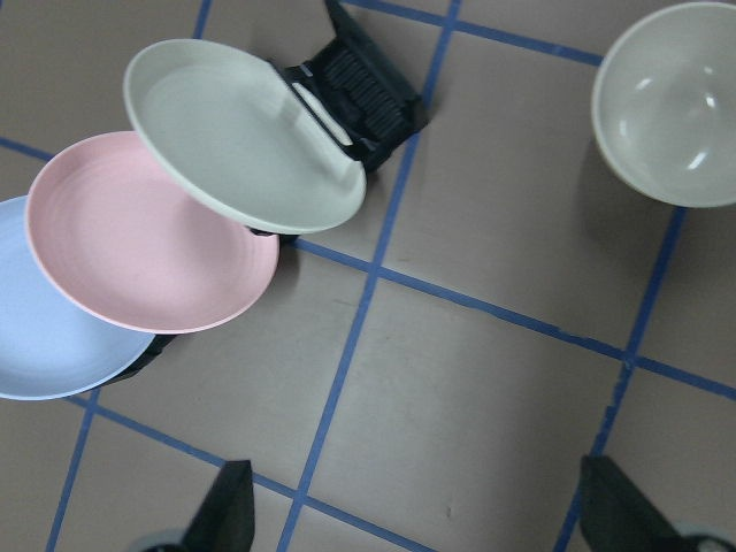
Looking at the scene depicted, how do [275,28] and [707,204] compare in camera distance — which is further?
[275,28]

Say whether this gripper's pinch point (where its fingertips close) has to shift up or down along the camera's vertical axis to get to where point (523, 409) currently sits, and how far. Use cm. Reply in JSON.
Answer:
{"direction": "down", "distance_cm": 6.6}

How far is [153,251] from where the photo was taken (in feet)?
1.571

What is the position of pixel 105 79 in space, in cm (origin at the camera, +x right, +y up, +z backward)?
(-28.0, 20.4, -55.5)

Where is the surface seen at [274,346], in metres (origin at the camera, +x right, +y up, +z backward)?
(-0.099, -0.072, -0.531)

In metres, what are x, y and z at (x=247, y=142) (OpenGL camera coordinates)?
(-0.110, 0.117, -0.469)

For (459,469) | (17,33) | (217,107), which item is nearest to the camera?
(217,107)

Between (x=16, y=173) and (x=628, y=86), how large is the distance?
0.623m

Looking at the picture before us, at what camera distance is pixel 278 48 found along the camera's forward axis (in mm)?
520

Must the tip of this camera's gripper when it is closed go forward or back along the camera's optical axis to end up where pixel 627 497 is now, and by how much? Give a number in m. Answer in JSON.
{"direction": "back", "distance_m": 0.038}

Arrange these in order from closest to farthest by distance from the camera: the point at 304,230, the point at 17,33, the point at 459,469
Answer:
1. the point at 304,230
2. the point at 459,469
3. the point at 17,33

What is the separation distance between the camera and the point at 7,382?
1.504 feet

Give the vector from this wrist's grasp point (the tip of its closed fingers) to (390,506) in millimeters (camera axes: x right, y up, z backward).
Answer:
(5, -166, -355)

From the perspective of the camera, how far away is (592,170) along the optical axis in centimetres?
47.2

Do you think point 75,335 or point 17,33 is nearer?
point 75,335

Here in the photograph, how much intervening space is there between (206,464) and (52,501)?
192 mm

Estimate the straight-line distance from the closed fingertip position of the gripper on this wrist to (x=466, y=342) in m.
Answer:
0.345

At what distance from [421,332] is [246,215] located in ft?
0.655

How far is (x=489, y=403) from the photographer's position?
1.626 feet

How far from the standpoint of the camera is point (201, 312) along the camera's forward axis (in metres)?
0.464

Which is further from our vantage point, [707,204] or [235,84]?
[235,84]

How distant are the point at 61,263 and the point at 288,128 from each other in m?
0.226

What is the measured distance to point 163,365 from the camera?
554 mm

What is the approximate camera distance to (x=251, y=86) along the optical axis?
1.610ft

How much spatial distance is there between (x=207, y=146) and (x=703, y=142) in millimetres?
419

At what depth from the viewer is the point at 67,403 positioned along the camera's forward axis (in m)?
0.574

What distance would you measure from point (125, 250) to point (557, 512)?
1.499ft
